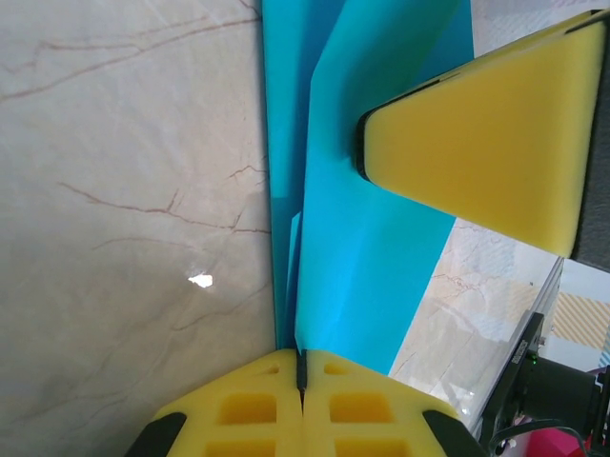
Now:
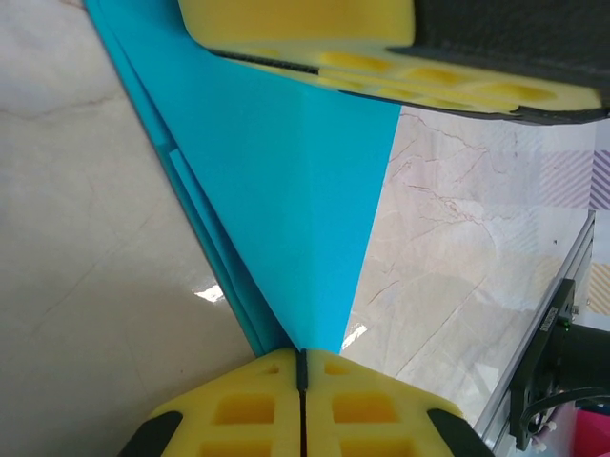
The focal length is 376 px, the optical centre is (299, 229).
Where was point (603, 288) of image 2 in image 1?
[567, 316]
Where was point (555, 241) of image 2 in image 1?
[531, 283]
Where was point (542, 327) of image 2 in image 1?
[513, 360]
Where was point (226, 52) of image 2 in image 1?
moved
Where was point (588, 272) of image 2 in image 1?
[555, 302]
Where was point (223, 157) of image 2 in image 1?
[327, 306]
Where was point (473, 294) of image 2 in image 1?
[465, 347]
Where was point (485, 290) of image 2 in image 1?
[474, 341]
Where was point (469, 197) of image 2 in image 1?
[471, 270]
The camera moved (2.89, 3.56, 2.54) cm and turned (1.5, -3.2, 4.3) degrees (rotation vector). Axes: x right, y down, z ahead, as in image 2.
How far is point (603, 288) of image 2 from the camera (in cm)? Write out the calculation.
Match in image 1: (567, 316)
Lens distortion: small
With the camera's turn undone = (567, 316) rotated by (-1.5, 3.2, -4.3) degrees = (608, 308)
Parallax in y = 308 - 288 = 20 px
Pixels from centre = 308 - 229 = 79 px
Depth = (focal length * move down - pixels from centre * move ahead) / parallax = (376 * 3.56 - 79 * 2.54) / 20 = (1338.56 - 200.66) / 20 = 1137.9 / 20 = 56.9 cm
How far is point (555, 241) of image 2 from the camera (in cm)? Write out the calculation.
Match in image 1: (531, 283)
Lens distortion: small
With the camera's turn undone = (531, 283) rotated by (-1.5, 3.2, -4.3) degrees = (566, 276)
Parallax in y = 276 - 241 = 35 px
Pixels from centre = 276 - 229 = 47 px
Depth = (focal length * move down - pixels from centre * move ahead) / parallax = (376 * 3.56 - 47 * 2.54) / 35 = (1338.56 - 119.38) / 35 = 1219.18 / 35 = 34.8 cm
